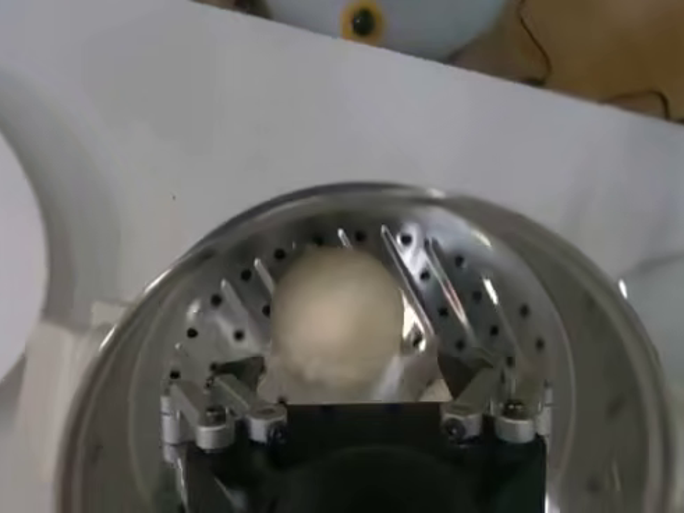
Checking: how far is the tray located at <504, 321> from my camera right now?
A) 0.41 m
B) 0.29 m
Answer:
B)
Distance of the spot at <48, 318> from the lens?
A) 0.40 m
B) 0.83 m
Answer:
A)
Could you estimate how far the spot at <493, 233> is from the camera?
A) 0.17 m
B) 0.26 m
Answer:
B)
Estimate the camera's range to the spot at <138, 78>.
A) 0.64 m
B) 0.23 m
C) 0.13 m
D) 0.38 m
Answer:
D)
